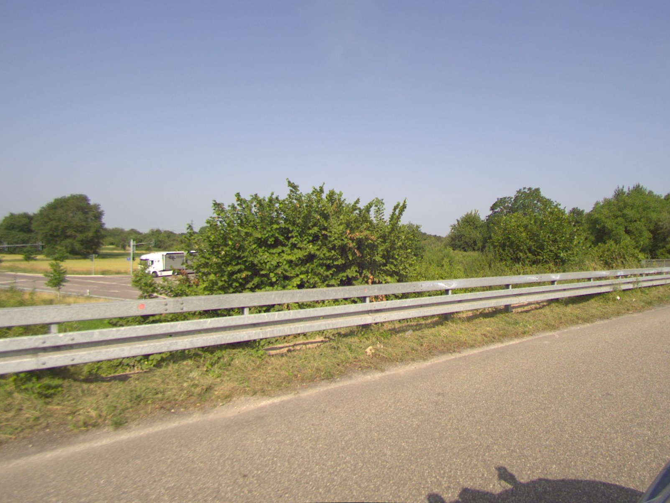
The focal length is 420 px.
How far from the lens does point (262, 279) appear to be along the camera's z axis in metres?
9.94

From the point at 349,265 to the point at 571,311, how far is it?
5206 millimetres

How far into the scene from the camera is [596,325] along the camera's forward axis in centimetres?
807

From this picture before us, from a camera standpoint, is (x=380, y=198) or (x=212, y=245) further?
(x=380, y=198)

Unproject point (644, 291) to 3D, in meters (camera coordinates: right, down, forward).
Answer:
(9.57, 1.19, 12.42)

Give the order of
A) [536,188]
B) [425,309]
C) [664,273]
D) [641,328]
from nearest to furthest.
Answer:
[425,309] → [641,328] → [664,273] → [536,188]

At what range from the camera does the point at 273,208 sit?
992 centimetres

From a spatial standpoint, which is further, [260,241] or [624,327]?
[260,241]

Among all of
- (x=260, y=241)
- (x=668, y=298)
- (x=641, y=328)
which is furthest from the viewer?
(x=668, y=298)

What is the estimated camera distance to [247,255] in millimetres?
9823

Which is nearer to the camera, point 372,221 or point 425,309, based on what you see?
point 425,309

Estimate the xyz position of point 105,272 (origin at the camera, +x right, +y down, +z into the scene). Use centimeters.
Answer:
(-4230, 369, 7888)

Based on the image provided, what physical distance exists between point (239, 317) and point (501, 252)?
36.9ft

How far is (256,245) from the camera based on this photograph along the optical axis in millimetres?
9163

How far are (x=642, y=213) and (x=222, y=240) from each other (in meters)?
59.4

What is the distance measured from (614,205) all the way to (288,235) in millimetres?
61252

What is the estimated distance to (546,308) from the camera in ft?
30.4

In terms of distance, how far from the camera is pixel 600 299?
10.9 m

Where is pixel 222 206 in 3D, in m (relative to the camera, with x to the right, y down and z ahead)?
(-2.64, -1.04, 9.92)

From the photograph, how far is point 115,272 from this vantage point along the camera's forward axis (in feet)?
255

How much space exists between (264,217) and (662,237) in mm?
54204

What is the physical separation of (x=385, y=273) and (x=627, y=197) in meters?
58.6

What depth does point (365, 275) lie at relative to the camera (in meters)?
9.76
